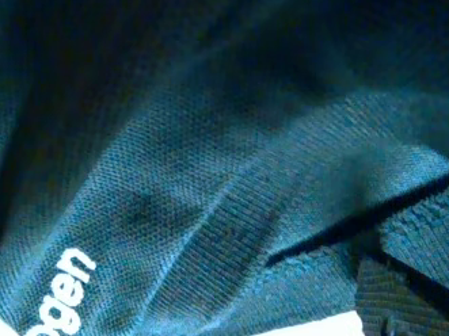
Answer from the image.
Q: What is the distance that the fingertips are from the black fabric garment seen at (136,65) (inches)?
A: 1.9 in.
